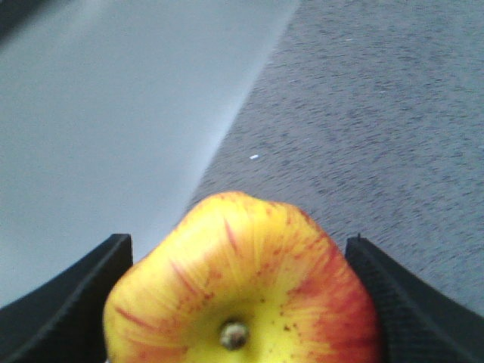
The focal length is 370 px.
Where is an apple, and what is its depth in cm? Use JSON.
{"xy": [249, 283], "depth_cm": 8.6}
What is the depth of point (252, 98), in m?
0.385
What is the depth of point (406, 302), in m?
0.079
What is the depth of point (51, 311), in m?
0.075
